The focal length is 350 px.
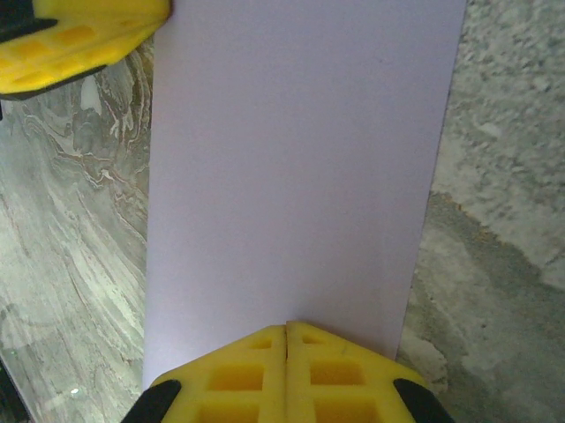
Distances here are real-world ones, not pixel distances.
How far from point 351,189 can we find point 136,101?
96 mm

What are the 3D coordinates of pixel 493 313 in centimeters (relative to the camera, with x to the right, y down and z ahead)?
(3.9, 1.9, 6.3)

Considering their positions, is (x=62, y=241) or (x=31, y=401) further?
(x=31, y=401)

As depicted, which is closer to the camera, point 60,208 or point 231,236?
point 231,236

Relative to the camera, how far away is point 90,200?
17.0 cm

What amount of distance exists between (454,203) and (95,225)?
164mm

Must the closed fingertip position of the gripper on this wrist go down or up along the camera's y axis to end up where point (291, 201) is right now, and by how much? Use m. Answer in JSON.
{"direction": "up", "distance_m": 0.038}

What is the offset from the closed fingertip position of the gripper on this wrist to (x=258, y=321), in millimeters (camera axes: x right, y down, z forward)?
(-9, -2, 11)

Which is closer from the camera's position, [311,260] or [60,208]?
[311,260]

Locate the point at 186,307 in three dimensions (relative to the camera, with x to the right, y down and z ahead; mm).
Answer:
(-36, 35, 128)

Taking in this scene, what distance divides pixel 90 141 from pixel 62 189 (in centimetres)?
5.1

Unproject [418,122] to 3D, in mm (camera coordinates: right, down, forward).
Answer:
(26, -17, 67)

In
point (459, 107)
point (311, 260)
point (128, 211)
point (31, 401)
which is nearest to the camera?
point (459, 107)

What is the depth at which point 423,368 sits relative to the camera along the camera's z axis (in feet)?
0.24

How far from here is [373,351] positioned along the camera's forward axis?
0.08 m

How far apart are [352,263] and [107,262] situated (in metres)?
0.14

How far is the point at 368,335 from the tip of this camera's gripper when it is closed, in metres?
0.02

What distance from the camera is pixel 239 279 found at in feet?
0.35

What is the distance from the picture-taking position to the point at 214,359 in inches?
2.83

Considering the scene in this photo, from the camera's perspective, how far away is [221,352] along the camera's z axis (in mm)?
75

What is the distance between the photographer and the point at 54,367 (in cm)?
25.1

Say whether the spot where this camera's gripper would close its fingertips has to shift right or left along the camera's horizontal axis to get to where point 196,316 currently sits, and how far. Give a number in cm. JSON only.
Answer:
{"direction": "left", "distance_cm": 3.3}

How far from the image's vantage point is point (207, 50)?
4.01 inches

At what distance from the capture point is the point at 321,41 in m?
0.08

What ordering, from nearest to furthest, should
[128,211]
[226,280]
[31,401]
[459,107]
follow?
[459,107], [226,280], [128,211], [31,401]

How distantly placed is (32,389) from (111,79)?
0.31 m
